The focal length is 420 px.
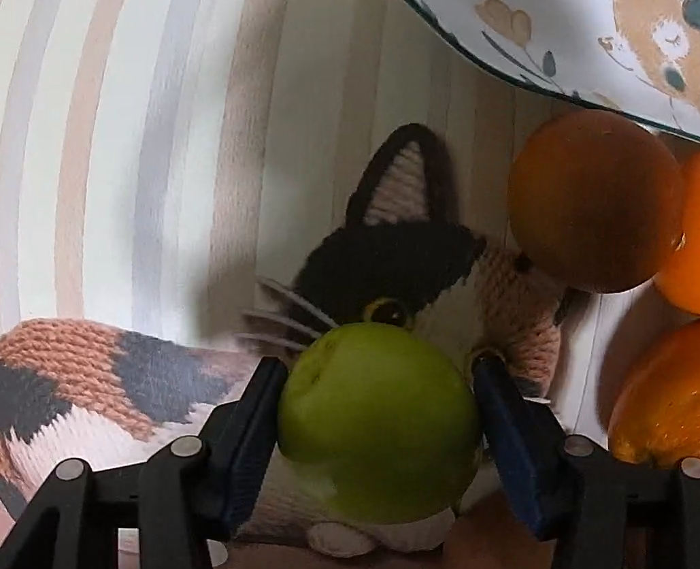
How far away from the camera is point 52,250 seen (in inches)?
4.85

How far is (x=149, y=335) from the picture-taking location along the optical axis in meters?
0.129

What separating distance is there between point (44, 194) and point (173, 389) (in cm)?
8.5

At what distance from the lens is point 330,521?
0.469 feet

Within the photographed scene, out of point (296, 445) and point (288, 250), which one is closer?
point (296, 445)

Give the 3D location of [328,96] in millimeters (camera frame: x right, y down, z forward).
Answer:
(-7, -58, 121)

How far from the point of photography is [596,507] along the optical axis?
0.054 m

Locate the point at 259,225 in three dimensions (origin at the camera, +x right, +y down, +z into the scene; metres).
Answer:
(-0.028, -0.018, 0.126)

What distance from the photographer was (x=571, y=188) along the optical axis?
88mm

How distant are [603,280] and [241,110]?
0.118m

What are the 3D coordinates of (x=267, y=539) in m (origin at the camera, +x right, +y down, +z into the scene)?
(-0.035, 0.103, 0.144)

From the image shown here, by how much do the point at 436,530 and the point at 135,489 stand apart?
0.405 feet

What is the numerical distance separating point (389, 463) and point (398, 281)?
2.30 inches

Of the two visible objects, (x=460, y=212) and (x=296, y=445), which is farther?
(x=460, y=212)

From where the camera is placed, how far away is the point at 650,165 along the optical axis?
85 mm

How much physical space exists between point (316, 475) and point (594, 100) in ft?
0.421

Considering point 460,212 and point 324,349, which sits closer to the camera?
point 324,349

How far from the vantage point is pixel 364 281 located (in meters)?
0.130

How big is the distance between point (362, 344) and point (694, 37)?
0.642ft

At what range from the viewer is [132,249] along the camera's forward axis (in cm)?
12.5

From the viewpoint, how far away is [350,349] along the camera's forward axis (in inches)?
3.97
